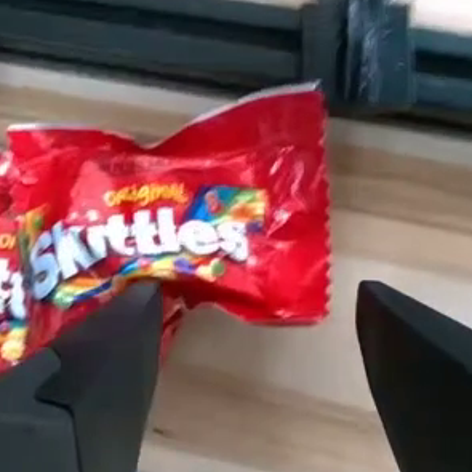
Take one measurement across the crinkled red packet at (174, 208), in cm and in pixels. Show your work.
Physical size ≈ 7.0 cm
Endpoints: (19, 214), (327, 204)
Apparent size = √((327 − 19)² + (214 − 204)²) = 308 px
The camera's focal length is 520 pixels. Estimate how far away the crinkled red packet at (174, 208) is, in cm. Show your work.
Depth = focal length × physical size / apparent size = 520 × 7.0 / 308 = 11.8 cm
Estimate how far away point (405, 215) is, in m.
0.132
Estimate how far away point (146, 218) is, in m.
0.114
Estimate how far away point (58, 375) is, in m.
0.065
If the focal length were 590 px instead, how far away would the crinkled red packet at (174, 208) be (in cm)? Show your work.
Depth = focal length × physical size / apparent size = 590 × 7.0 / 308 = 13.4 cm
